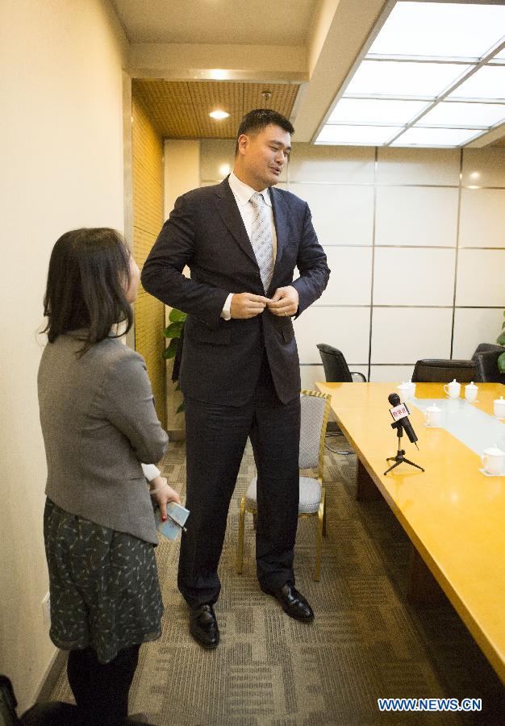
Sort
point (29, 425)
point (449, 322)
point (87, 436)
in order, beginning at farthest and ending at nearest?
point (449, 322)
point (29, 425)
point (87, 436)

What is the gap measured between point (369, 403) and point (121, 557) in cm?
213

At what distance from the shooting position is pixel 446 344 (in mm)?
5367

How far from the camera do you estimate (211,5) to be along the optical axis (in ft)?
9.87

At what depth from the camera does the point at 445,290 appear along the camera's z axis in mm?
5277

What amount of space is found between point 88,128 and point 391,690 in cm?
269

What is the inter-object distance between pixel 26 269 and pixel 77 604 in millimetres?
1007

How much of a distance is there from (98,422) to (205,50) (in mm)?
3297

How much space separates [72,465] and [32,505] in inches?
28.4

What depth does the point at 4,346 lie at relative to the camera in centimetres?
150

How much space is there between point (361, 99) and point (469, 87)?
712 mm

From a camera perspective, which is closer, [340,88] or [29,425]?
[29,425]

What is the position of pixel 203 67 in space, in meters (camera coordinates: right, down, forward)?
(-0.33, -2.01, 3.52)

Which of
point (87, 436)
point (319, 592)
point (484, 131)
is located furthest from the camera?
point (484, 131)

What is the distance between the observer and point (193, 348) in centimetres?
201

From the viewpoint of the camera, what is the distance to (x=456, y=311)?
531 centimetres

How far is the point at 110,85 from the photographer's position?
299 cm

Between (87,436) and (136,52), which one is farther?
(136,52)

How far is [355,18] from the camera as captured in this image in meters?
2.55

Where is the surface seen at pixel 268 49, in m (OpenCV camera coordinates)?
(0.11, -2.15, 3.55)

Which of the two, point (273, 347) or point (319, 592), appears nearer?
point (273, 347)

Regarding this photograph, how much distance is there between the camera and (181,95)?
3.70 m

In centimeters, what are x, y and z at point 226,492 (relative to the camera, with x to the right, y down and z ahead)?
(-11, 52, 209)
